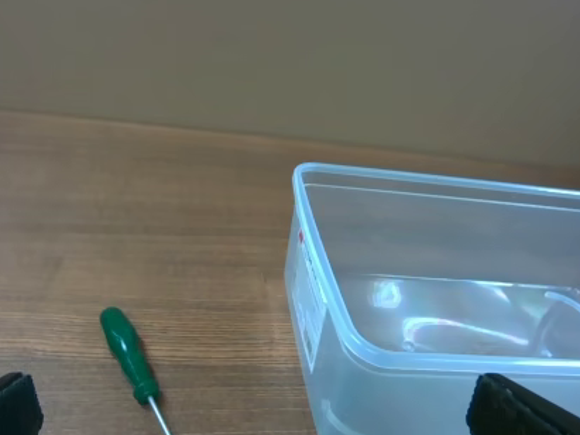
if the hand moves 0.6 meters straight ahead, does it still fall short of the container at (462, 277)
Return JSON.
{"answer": false}

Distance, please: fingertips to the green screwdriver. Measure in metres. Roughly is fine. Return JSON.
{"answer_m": 0.21}

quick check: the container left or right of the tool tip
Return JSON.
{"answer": "right"}

